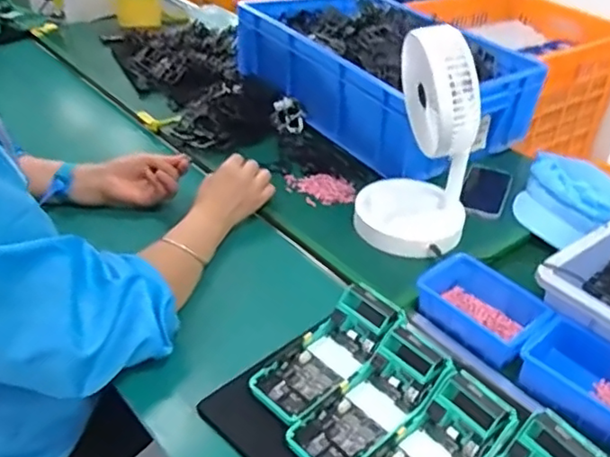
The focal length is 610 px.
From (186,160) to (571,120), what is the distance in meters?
1.151

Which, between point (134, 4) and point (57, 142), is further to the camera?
point (57, 142)

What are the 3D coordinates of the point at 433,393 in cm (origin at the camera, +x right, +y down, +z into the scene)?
(12.7, 16.4, 59.2)

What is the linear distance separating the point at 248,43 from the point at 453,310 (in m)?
0.730

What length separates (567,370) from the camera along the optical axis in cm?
70.7

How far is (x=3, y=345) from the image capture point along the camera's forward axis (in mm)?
587

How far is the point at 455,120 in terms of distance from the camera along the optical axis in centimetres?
73.8

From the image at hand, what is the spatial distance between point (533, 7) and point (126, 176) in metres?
1.455

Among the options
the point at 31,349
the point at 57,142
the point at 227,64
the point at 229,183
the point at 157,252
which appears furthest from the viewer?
the point at 57,142

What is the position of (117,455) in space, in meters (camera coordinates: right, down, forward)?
(-0.244, 0.298, 0.816)

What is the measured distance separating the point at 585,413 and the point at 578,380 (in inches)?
2.44

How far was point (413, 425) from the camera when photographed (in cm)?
59.0

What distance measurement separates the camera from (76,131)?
1.737 metres

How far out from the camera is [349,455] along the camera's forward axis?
574mm

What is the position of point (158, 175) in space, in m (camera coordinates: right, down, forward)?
(-0.211, -0.076, 0.915)

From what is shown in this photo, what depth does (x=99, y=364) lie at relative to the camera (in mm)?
620

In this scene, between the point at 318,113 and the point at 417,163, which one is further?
the point at 318,113

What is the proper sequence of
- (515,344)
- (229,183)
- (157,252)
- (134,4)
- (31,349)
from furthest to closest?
1. (134,4)
2. (229,183)
3. (157,252)
4. (515,344)
5. (31,349)

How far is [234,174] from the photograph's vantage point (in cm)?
88.0

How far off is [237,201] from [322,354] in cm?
28.7

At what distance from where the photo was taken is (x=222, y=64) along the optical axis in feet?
4.348

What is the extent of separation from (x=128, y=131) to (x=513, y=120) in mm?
1214

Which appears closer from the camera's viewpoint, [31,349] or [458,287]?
[31,349]
